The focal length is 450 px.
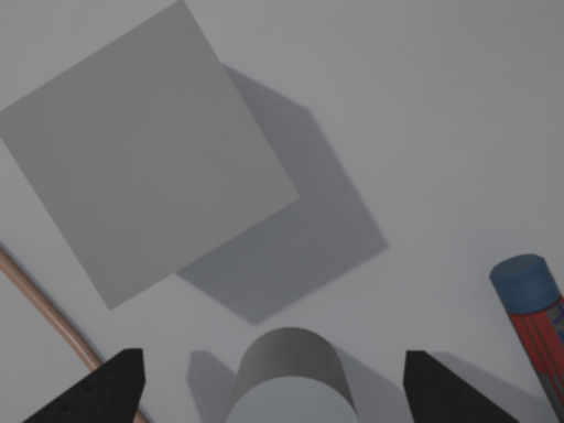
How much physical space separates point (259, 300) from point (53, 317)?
57mm

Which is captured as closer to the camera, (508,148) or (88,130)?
(88,130)

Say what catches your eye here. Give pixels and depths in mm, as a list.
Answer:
- block (145, 155): 84 mm
- cylinder (291, 381): 96 mm

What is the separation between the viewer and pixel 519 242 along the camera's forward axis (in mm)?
127

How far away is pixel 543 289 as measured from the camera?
4.45 inches

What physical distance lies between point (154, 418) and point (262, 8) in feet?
0.39

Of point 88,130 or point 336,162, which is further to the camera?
point 336,162

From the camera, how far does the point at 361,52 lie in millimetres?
123

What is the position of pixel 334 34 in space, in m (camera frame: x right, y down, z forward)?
(0.014, -0.048, 0.123)

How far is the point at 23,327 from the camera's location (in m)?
0.13

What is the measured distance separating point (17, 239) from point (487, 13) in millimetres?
144

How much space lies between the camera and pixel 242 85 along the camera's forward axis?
12.4 centimetres

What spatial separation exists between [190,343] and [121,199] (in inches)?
2.36

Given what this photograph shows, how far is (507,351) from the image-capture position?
5.06 inches

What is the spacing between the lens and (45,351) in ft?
0.42

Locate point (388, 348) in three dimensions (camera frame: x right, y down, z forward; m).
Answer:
(0.030, 0.039, 0.129)

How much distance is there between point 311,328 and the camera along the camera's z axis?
12.9 centimetres
